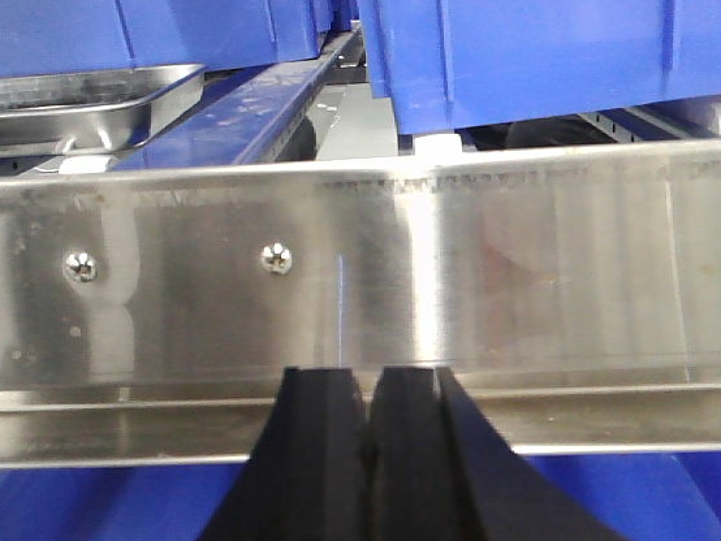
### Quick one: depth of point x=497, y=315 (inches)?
The depth is 8.0 in.

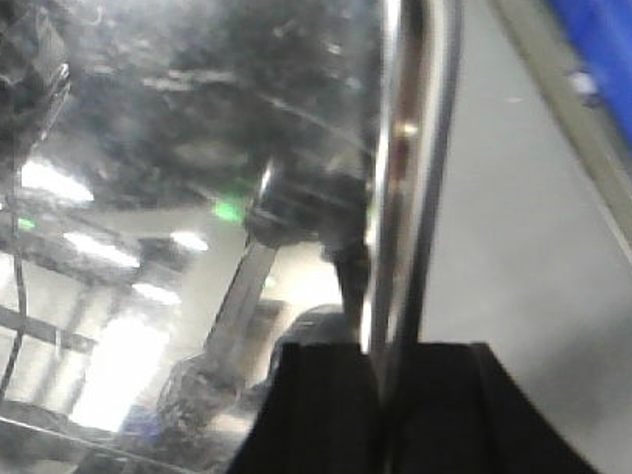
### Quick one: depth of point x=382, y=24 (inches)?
The depth is 5.8 in.

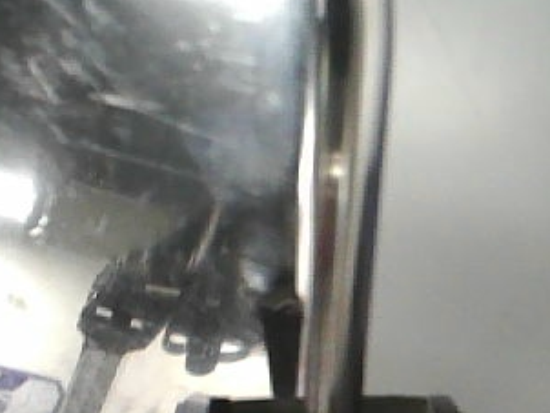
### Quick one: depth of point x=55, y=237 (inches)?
The depth is 7.1 in.

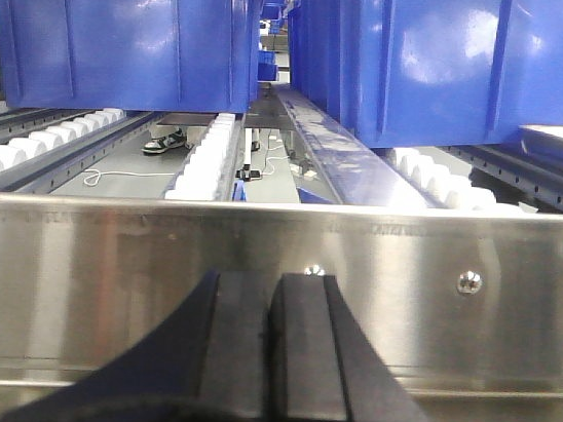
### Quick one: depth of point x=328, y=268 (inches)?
The depth is 7.8 in.

